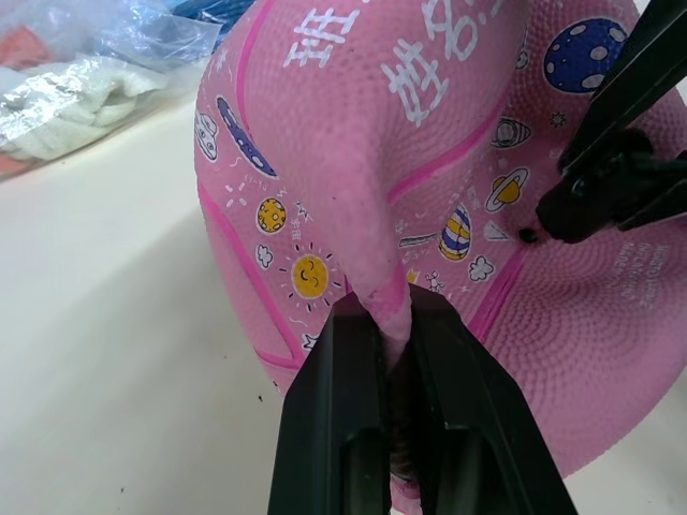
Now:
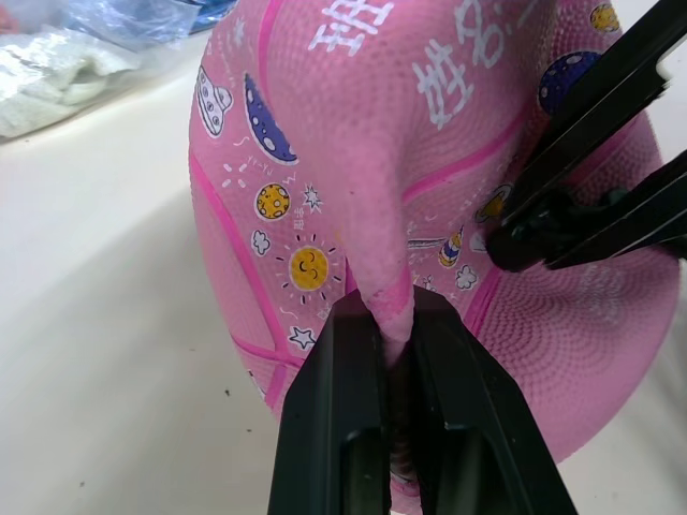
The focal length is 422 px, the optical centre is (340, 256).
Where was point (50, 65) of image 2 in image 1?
[84, 90]
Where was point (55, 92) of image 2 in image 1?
[88, 115]
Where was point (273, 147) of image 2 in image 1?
moved
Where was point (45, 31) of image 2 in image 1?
[79, 58]
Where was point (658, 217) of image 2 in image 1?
out of view
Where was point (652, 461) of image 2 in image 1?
out of view
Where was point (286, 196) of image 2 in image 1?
moved
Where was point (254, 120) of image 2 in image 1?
moved
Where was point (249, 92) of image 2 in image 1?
moved
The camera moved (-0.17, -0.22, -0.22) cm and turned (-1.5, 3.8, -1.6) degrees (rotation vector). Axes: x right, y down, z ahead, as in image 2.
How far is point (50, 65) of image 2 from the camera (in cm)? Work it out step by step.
Same point in image 1: (84, 90)
Lens distortion: small
With the camera's turn undone = (84, 90) rotated by (1.5, -3.8, 1.6) degrees = (46, 61)
Disparity in x = 46 - 50 = -4 px, too small to triangulate
Estimated depth ~ 32.4 cm
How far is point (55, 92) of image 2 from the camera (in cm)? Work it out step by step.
Same point in image 1: (88, 115)
Lens distortion: small
With the camera's turn undone = (88, 115) rotated by (1.5, -3.8, 1.6) degrees = (50, 88)
Disparity in x = 50 - 55 = -5 px, too small to triangulate
Estimated depth ~ 32.0 cm
